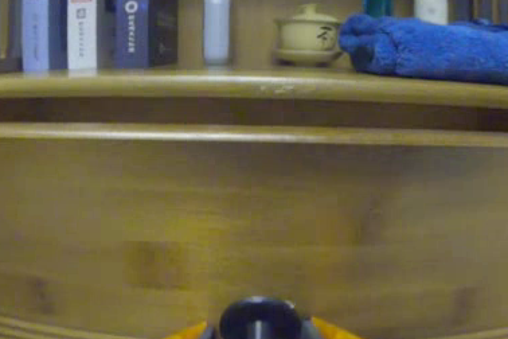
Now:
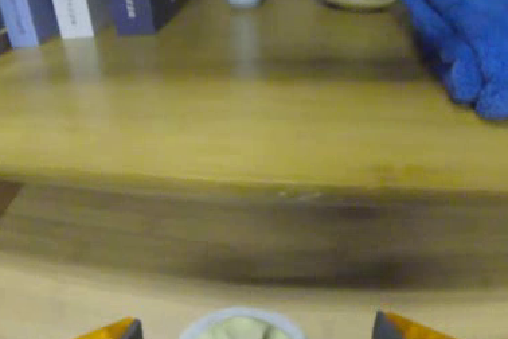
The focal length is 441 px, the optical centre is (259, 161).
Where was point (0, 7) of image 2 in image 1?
[23, 34]
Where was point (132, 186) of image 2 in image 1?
[146, 92]
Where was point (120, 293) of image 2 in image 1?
hidden
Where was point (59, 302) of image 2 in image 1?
hidden
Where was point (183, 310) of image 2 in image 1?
hidden
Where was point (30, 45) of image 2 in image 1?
[40, 69]
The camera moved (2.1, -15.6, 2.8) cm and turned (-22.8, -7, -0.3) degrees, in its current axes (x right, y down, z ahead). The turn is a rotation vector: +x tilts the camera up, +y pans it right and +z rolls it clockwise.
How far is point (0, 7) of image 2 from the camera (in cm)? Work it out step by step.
Same point in image 1: (23, 34)
Lens distortion: too large to triangulate
Depth by eye ≈ 31.9 cm
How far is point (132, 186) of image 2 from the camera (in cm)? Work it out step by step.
Same point in image 1: (146, 92)
Lens distortion: too large to triangulate
Depth by eye ≈ 19.4 cm
